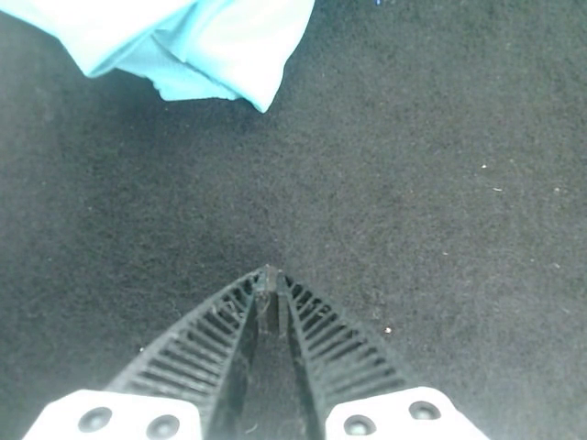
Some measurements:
If I'm looking through this camera, how far away is the surface at column 408, row 328 (centimetres)? Format: JSON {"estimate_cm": 14.4}
depth of the surface at column 95, row 378
[centimetres] Format: JSON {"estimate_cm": 14.8}
distance camera the surface at column 60, row 163
[centimetres] Format: JSON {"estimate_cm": 15.9}
Measure the surface at column 477, row 72 to the surface at column 60, row 163, straight line. [centimetres] Format: JSON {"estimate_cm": 16.0}
I'd like the distance from the camera to the surface at column 477, row 72. [centimetres] Format: JSON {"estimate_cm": 15.5}
How far is the surface at column 441, row 246 from me, looking through this camera (centimetres)? Format: JSON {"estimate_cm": 14.7}
Looking at this photo, what's the depth of the surface at column 574, row 203 (centimetres)? Format: JSON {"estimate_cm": 14.6}
